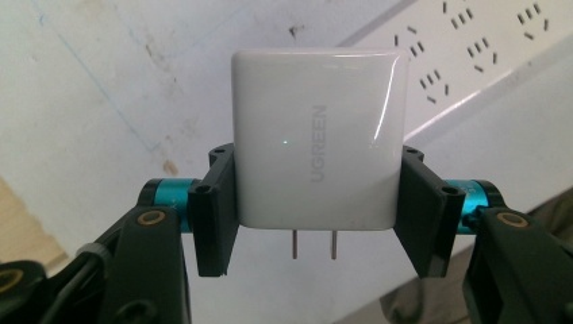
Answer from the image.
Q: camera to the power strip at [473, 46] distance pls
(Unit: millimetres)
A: 221 millimetres
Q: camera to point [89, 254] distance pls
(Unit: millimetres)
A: 66 millimetres
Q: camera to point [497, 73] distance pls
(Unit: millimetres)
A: 225 millimetres
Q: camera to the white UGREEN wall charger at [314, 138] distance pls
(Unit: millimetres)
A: 86 millimetres
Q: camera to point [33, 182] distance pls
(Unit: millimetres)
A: 278 millimetres
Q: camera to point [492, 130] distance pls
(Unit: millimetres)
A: 260 millimetres
